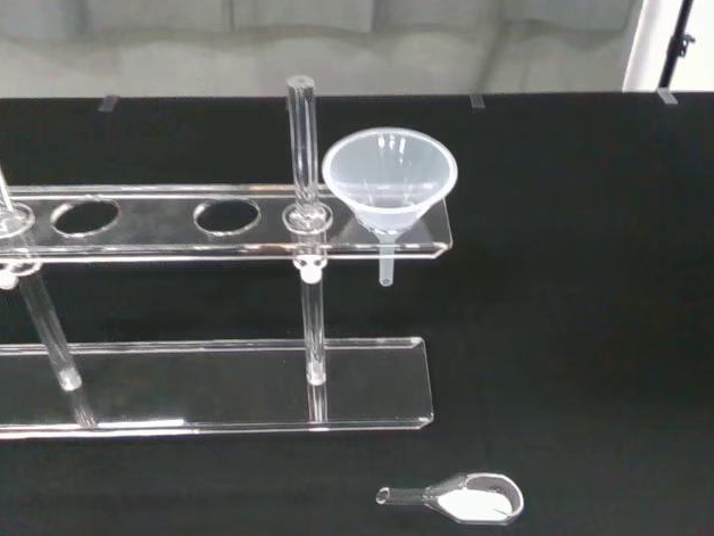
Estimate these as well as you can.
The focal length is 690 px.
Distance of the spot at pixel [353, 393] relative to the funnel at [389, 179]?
20.5 cm.

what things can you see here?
a clear rack, a funnel, a small glass scoop-like dish with white stuff, a black surface, a pale curtain

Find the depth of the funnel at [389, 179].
49.5 cm.

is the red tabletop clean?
the tabletop is black, not red

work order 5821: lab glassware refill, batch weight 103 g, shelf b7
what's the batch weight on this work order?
the batch weight is listed as 103 g.

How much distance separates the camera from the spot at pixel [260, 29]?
115.2 cm.

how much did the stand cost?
can't tell from the photo

